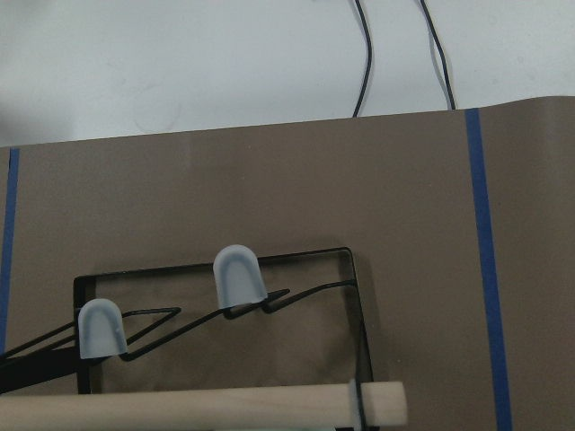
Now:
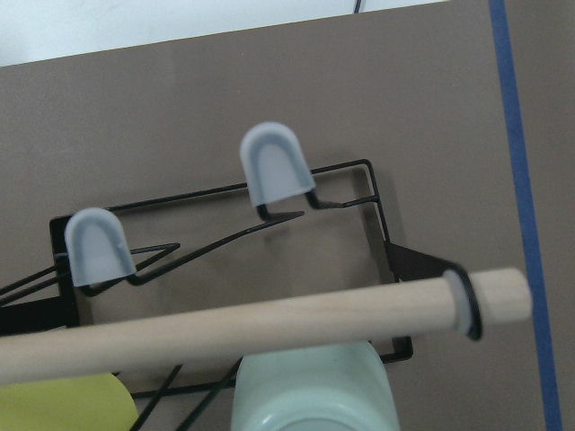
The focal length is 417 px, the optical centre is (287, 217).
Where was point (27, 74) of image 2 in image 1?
[70, 151]
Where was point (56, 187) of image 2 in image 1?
[82, 248]
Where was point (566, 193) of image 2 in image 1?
[529, 289]
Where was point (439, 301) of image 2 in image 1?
[339, 404]
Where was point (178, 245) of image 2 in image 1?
[179, 309]
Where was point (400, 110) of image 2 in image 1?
[381, 204]
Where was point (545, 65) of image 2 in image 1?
[513, 173]
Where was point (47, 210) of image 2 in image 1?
[73, 268]
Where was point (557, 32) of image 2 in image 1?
[524, 144]
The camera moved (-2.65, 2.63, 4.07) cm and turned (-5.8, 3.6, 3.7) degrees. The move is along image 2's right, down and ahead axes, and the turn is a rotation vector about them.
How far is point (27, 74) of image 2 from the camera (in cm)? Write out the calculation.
Same point in image 1: (70, 151)
Lens distortion: small
With the camera's turn undone = (70, 151) rotated by (5.8, -3.6, -3.7) degrees = (25, 120)
Disparity in y = 120 − 74 = 46 px
Pixels from centre = 120 − 217 = -97 px
Depth = (focal length × move down − pixels from centre × move ahead) / disparity = (417 × 2.63 − (-97) × 4.07) / 46 = (1096.71 − (-394.79)) / 46 = 1491.5 / 46 = 32.4 cm
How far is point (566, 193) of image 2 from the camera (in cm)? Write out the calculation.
Same point in image 1: (529, 289)
Lens distortion: small
With the camera's turn undone = (529, 289) rotated by (5.8, -3.6, -3.7) degrees = (496, 230)
Disparity in x = 496 − 566 = -70 px
Pixels from centre = 496 − 287 = 209 px
Depth = (focal length × move right − pixels from centre × move ahead) / disparity = (417 × (-2.65) − 209 × 4.07) / (-70) = (-1105.05 − 850.63) / (-70) = -1955.68 / (-70) = 27.9 cm
